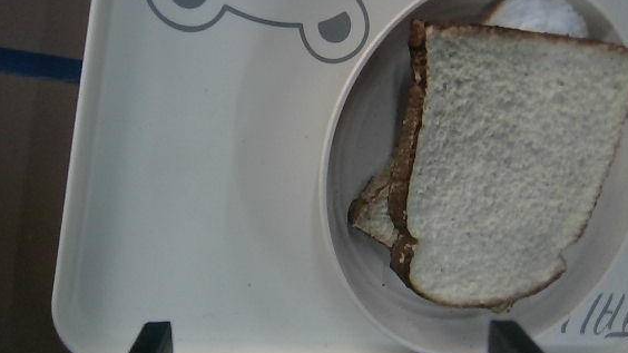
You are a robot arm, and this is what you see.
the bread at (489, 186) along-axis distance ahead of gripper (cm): 8.2
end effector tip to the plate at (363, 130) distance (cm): 11.3
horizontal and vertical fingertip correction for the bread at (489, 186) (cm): right: 8.1, up: 3.1
